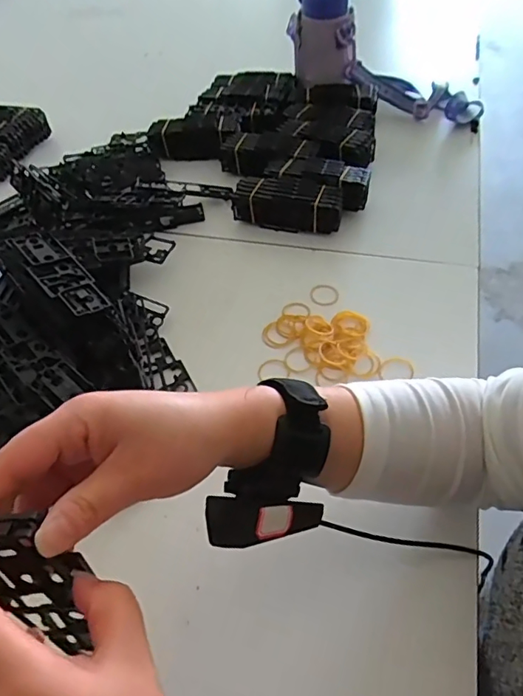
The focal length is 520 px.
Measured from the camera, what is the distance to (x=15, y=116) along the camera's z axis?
30.62 inches

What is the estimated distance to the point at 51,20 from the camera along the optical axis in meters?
1.534

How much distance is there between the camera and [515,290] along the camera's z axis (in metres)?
1.625

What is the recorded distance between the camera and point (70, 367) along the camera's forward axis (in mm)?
452

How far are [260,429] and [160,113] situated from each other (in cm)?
174.1

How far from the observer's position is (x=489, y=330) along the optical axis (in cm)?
150.5

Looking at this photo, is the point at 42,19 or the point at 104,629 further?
the point at 42,19

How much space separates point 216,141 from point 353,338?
0.364 m

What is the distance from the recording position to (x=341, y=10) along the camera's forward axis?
0.769 meters

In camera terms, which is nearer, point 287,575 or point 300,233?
point 287,575

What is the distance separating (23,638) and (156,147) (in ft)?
2.210

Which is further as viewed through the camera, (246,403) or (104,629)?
(246,403)

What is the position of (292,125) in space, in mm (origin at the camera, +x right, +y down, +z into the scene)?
(43, -306, 713)

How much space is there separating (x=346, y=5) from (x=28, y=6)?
46.64 inches

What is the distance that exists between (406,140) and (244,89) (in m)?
0.256

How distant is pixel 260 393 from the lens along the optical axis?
0.288m

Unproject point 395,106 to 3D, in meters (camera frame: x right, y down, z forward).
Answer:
(0.207, -0.373, 0.797)

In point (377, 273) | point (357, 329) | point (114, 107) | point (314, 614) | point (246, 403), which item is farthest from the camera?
point (114, 107)

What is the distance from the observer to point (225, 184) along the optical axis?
2.337ft

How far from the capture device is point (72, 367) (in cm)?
45.4

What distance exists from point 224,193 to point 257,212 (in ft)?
0.255

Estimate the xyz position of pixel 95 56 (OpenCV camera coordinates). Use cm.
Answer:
(-50.9, -89.8, 160.6)

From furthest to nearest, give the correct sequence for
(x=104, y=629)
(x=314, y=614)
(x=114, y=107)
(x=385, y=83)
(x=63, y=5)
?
(x=114, y=107), (x=63, y=5), (x=385, y=83), (x=314, y=614), (x=104, y=629)
